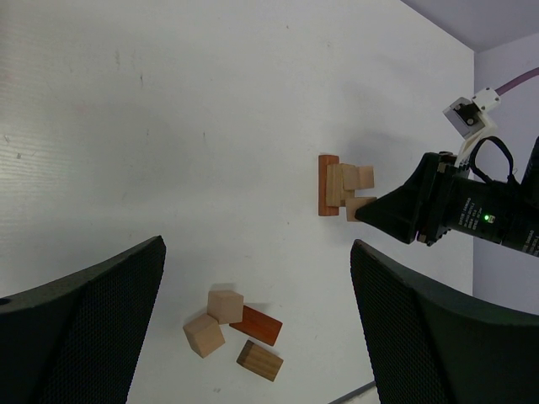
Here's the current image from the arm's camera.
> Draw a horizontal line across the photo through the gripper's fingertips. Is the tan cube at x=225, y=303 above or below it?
In the photo, the tan cube at x=225, y=303 is below the gripper's fingertips.
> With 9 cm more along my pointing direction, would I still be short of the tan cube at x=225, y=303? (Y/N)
N
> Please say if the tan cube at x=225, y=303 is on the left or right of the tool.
My answer: left.
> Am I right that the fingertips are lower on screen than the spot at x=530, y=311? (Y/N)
N.
